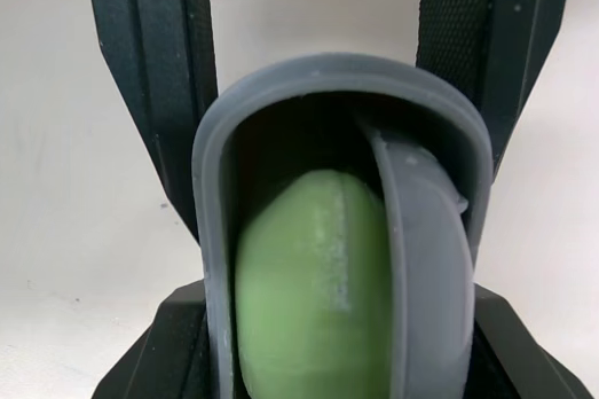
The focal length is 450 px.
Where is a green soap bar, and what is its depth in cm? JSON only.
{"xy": [312, 279], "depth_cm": 5.6}
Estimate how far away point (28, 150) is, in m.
0.133
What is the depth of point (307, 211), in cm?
5.7
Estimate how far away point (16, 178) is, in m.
0.135
